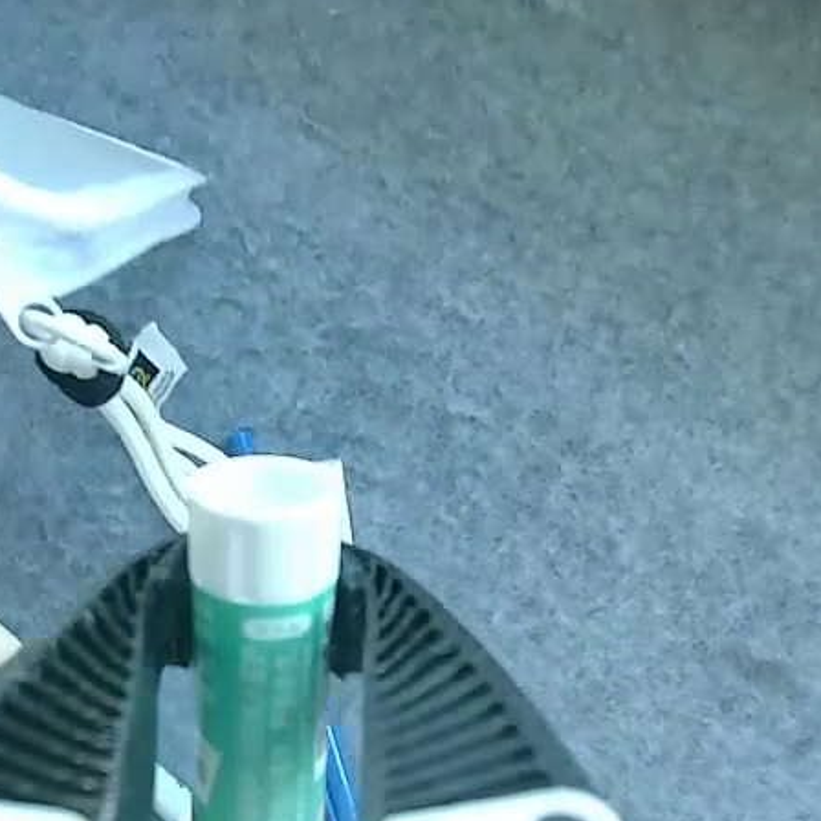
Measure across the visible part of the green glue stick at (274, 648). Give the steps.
Actual span ≈ 1.9 cm
Edges: (195, 648), (327, 648)
Span in pixels = 327 - 195 = 132 px
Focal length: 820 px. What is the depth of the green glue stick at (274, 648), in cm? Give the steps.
Distance = focal length * actual span / span in pixels = 820 * 1.9 / 132 = 11.8 cm
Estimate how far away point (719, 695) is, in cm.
29.6
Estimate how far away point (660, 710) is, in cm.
29.5
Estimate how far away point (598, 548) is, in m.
0.308
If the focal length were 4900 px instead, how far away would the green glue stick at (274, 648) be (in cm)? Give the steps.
Distance = focal length * actual span / span in pixels = 4900 * 1.9 / 132 = 70.5 cm
